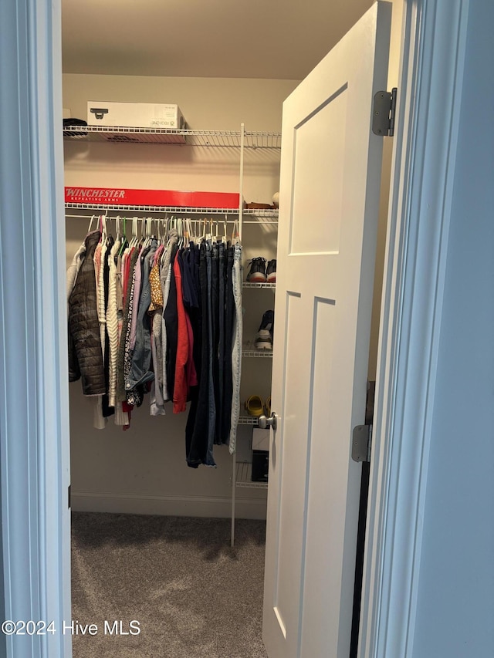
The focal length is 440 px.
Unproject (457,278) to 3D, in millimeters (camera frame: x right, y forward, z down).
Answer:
(435, 917, -105)

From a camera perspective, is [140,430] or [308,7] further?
[140,430]

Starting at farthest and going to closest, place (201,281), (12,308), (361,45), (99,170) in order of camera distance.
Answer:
(99,170) → (201,281) → (361,45) → (12,308)

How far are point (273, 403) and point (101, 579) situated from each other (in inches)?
53.6

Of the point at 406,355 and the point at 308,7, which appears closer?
the point at 406,355

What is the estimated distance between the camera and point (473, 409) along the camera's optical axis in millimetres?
946

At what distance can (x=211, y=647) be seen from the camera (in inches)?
72.2

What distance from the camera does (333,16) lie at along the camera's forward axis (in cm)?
186

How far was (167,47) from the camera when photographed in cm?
219

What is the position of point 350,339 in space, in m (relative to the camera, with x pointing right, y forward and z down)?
(0.25, 1.10, 0.02)

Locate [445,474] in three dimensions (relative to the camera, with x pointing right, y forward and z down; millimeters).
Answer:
(430, 959, 315)

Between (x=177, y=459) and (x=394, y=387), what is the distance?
2156 millimetres

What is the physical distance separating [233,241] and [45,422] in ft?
5.62

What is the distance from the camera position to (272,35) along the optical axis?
2.02 meters

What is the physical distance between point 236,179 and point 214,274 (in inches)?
29.0

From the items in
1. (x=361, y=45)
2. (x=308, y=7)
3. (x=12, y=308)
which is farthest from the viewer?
(x=308, y=7)

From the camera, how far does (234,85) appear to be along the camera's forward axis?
2.55 meters

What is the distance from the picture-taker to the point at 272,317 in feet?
8.53

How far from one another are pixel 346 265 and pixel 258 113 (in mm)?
1832

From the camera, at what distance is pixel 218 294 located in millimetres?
2266

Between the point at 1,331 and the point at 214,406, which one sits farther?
the point at 214,406

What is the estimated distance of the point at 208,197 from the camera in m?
2.46

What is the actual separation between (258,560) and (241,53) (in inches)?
104
